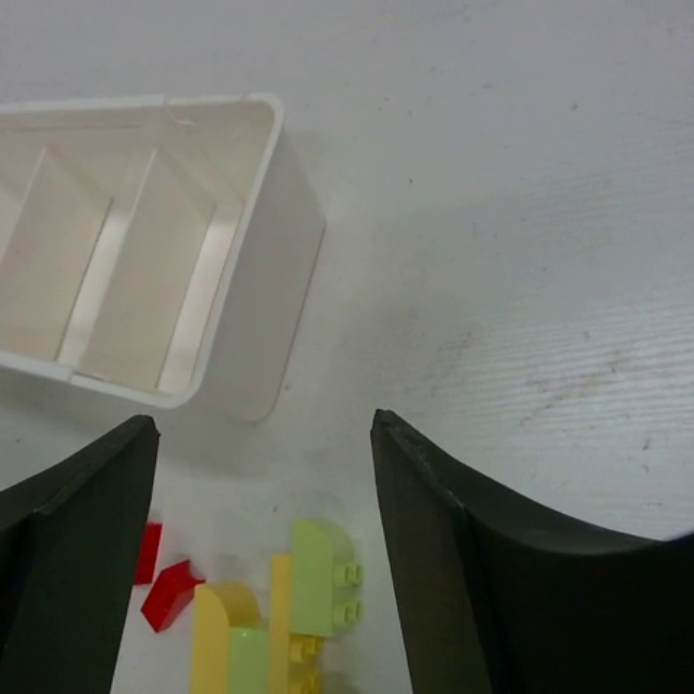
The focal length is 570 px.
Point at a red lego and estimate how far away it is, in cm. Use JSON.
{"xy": [169, 596], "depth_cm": 28.3}
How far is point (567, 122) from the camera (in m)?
0.284
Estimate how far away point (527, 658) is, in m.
0.062
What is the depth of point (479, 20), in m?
0.321
